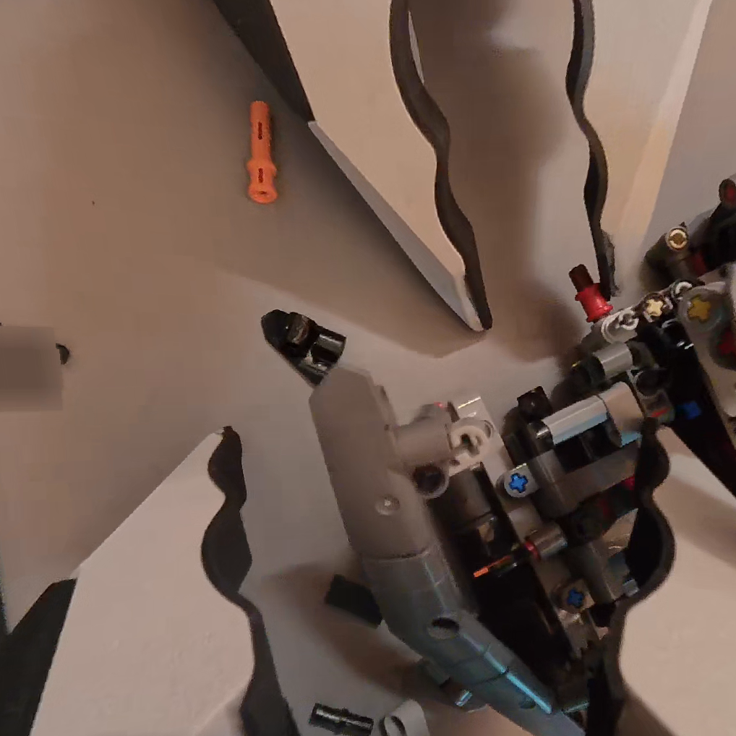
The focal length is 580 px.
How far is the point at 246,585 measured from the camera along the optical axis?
14.8 cm

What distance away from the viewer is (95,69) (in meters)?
0.17

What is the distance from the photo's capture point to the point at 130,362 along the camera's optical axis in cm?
15.9

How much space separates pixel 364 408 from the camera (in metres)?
0.09

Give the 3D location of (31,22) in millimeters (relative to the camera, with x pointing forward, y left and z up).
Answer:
(175, 81, 81)

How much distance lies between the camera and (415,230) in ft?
0.46

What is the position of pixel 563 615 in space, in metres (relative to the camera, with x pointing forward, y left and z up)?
(0.132, -0.049, -0.062)

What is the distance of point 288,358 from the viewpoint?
0.522ft

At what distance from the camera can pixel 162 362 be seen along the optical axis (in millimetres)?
159

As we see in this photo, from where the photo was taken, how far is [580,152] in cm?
17.8

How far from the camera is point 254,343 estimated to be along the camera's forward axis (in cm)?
16.2

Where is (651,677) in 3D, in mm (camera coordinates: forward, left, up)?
(62, -35, -38)
